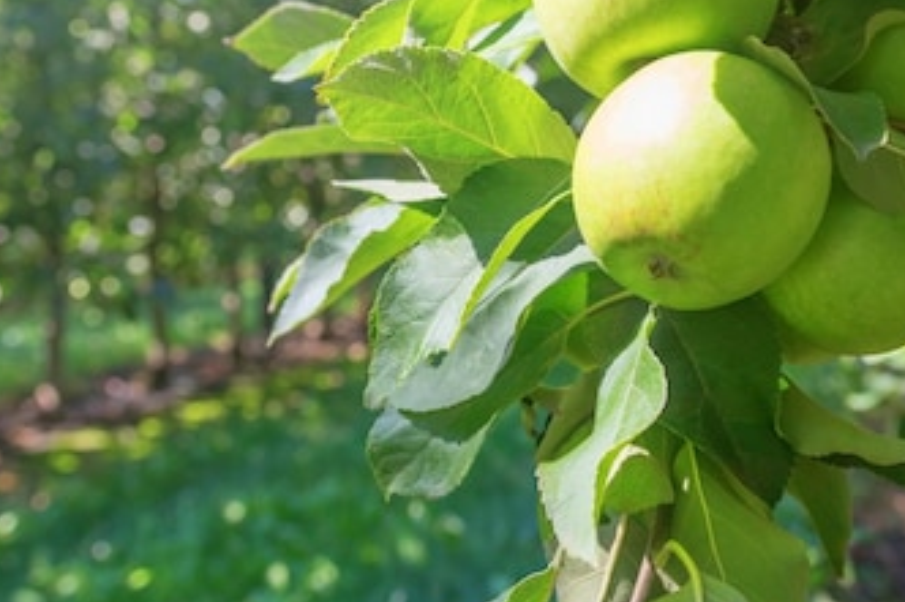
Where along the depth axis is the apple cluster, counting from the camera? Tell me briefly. Roughly 394 millimeters from the viewpoint.
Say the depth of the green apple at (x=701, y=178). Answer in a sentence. Its depth is about 390 millimeters.
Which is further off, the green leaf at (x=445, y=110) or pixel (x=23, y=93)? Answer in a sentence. I'd go with pixel (x=23, y=93).
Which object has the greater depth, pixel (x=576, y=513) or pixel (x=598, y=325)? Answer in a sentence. Pixel (x=598, y=325) sits farther back.
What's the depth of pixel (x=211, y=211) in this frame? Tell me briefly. Somewhere near 5101 millimeters.
